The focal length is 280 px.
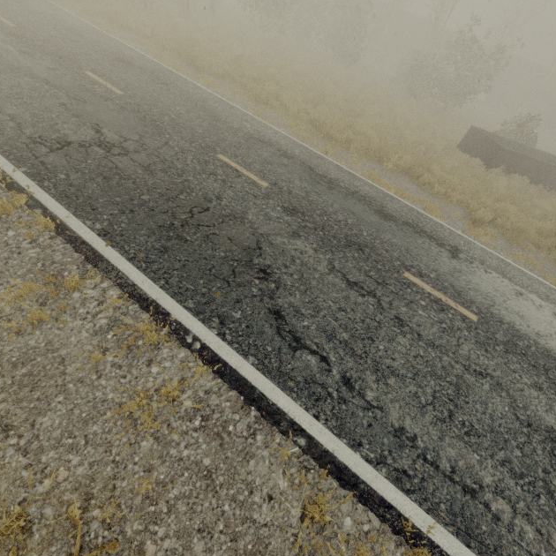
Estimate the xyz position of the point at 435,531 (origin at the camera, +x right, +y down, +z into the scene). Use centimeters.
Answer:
(159, 257, 287)

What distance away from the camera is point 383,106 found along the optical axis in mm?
17184

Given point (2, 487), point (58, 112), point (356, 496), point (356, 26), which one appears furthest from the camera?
point (356, 26)

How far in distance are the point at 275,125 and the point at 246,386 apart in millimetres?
9541

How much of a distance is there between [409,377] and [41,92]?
9523 millimetres

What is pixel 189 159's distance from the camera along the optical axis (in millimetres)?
6236

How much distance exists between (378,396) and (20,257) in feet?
16.7

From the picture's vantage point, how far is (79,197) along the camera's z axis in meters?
4.61

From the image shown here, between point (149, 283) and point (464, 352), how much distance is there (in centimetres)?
497

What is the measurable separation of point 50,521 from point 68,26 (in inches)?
592

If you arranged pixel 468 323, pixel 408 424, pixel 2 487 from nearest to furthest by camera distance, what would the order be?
1. pixel 2 487
2. pixel 408 424
3. pixel 468 323

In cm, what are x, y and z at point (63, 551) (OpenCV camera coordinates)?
(-168, 213, 220)

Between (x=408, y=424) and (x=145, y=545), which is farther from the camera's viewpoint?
(x=408, y=424)

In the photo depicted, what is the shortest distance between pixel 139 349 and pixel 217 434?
1.31m

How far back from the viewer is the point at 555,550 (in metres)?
3.04

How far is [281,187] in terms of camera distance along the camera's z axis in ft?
21.5

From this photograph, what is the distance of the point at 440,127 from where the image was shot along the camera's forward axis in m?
17.1

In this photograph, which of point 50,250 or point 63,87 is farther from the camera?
point 63,87

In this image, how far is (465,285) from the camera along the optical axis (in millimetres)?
5961

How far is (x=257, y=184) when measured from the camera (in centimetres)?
633
